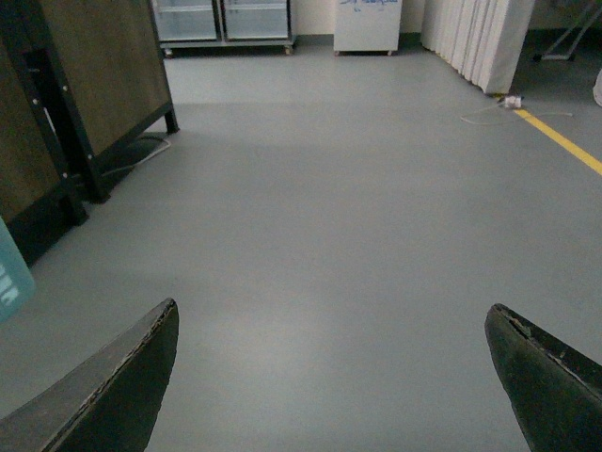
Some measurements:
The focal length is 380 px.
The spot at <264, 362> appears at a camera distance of 72.3 cm.
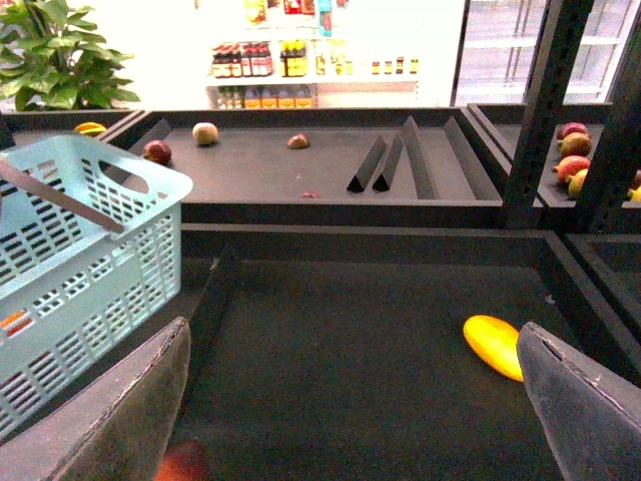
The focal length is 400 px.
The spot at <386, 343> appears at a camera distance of 62.5 cm.
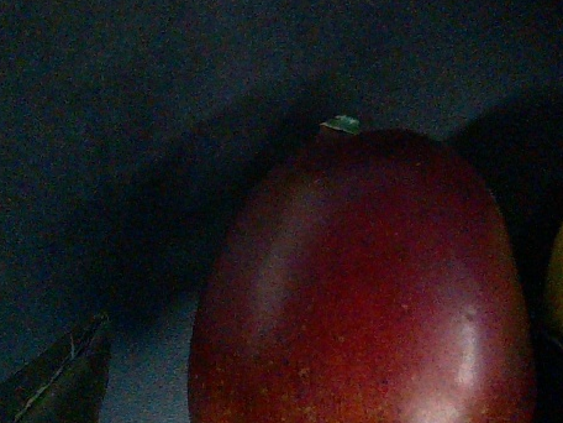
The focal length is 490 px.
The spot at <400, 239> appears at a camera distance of 7.7 cm.
